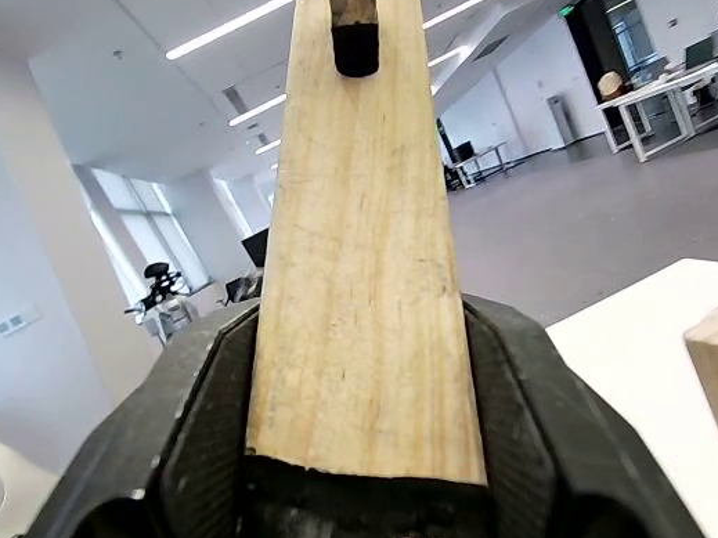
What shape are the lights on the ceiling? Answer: Long, thin straight strips
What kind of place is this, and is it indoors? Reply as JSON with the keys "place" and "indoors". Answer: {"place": "office-like room", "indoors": true}
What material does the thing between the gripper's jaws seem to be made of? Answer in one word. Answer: Wood
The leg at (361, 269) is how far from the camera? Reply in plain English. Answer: The distance from the camera to the leg at (361, 269) comes out to 8.8 cm.
